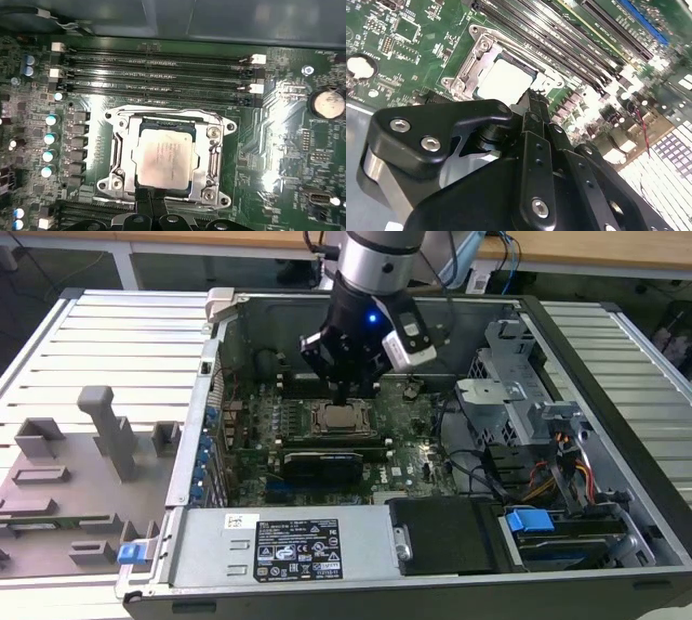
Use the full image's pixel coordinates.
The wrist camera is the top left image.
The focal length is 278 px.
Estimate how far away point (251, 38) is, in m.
0.198
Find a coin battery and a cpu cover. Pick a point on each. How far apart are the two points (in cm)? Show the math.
Coin battery: pixel (326, 104), depth: about 19.5 cm
Cpu cover: pixel (119, 158), depth: about 21.4 cm
Offset across the image: about 15.4 cm
Depth offset = 21.4 - 19.5 = 1.9 cm
Distance = sqrt(offset across the image^2 + depth offset^2) = sqrt(15.4^2 + 1.9^2) = 15.5 cm
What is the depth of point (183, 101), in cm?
21.2
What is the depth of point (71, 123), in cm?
22.4
